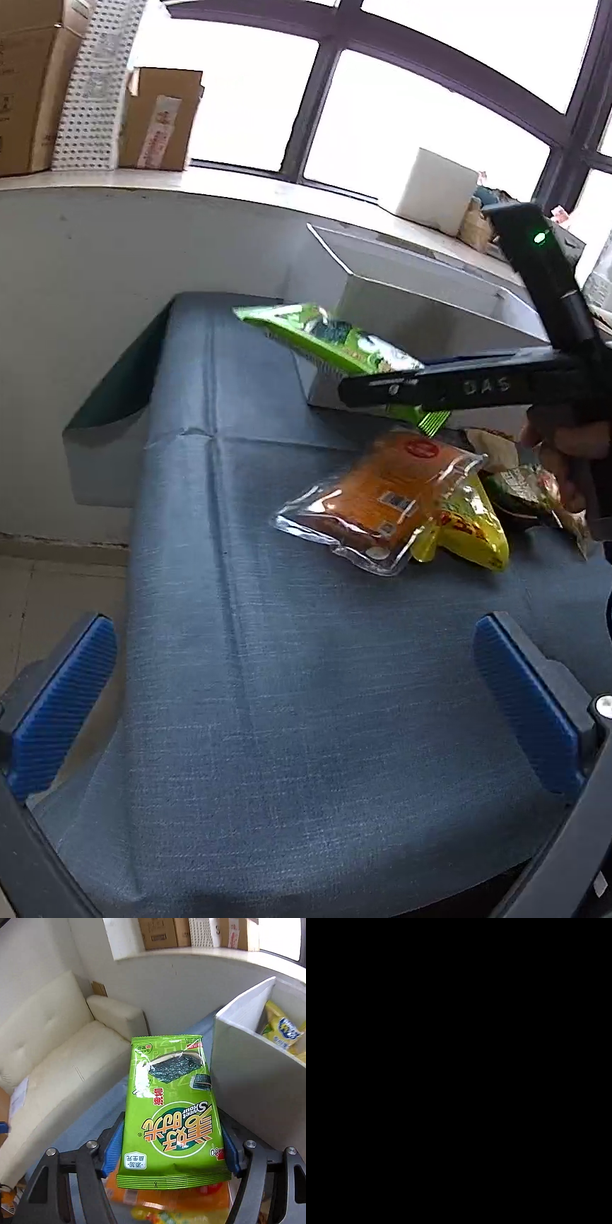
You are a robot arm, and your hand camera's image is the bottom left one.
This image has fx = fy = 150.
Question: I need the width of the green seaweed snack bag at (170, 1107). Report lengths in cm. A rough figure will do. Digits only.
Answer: 6

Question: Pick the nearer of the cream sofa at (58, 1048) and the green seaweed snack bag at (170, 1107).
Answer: green seaweed snack bag

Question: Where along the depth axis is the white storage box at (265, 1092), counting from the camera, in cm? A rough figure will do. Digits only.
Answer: 10

